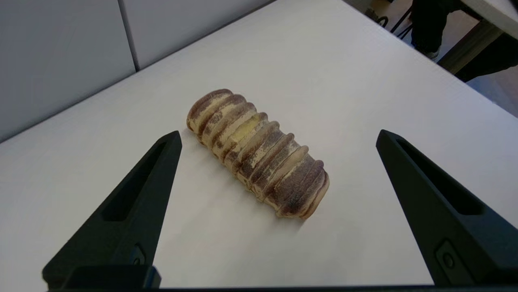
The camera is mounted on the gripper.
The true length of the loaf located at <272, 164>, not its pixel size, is 6 in.
